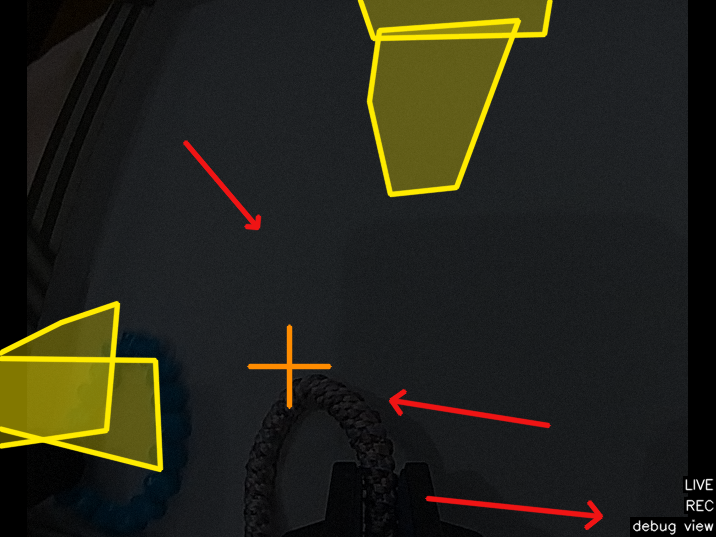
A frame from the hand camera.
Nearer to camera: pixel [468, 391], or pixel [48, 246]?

pixel [468, 391]

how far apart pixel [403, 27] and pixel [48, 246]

151 mm

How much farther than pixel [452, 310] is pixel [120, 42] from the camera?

61 mm

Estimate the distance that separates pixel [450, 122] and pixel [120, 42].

136 mm

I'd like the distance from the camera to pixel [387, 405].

142 mm

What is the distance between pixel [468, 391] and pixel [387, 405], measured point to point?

21 mm

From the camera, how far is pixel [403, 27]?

187 mm

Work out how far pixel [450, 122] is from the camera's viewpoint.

166 mm

